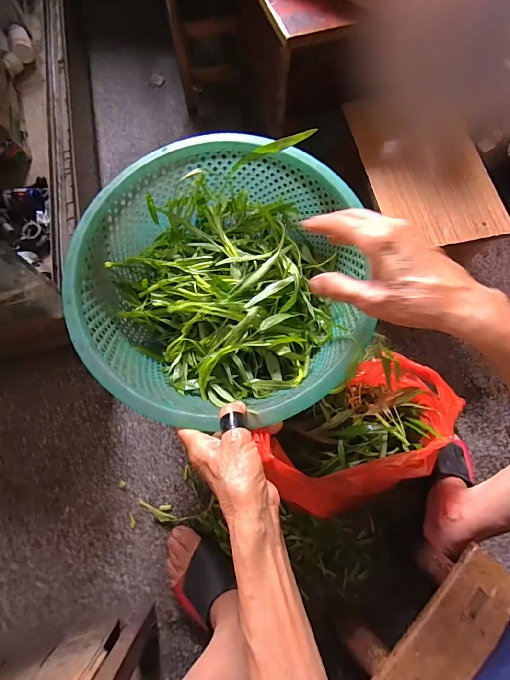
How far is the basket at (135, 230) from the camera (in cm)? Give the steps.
Opposite edges: (62, 275), (369, 275)
Actual size ≈ 38.3 cm
Size in the image = 369 − 62 = 307 px
Focal length ≈ 360 px
Depth = focal length × actual size / size in the image = 360 × 38.3 / 307 = 44.9 cm
